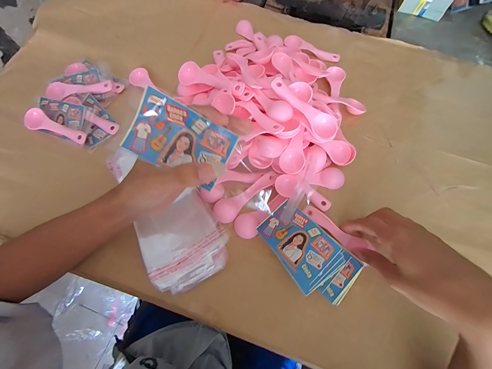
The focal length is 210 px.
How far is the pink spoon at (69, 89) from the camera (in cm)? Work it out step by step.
Opposite edges: (45, 91), (111, 88)
Physical size across the view ≈ 11.8 cm
Size in pixels = sqrt((111 - 45)^2 + (91 - 88)^2) = 66 px
Distance from the camera = focal length * physical size / size in pixels = 210 * 11.8 / 66 = 37.5 cm
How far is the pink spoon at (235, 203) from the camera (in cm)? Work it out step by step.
Opposite edges: (217, 220), (272, 171)
Physical size across the view ≈ 10.8 cm
Size in pixels = sqrt((272 - 217)^2 + (220 - 171)^2) = 74 px
Distance from the camera = focal length * physical size / size in pixels = 210 * 10.8 / 74 = 30.6 cm
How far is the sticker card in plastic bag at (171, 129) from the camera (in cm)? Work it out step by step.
Opposite edges: (134, 117), (226, 163)
Physical size across the view ≈ 9.4 cm
Size in pixels = sqrt((226 - 134)^2 + (163 - 117)^2) = 103 px
Distance from the camera = focal length * physical size / size in pixels = 210 * 9.4 / 103 = 19.2 cm
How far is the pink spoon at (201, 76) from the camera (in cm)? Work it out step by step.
Opposite edges: (178, 71), (245, 85)
Physical size across the view ≈ 10.2 cm
Size in pixels = sqrt((245 - 178)^2 + (85 - 71)^2) = 68 px
Distance from the camera = focal length * physical size / size in pixels = 210 * 10.2 / 68 = 31.5 cm
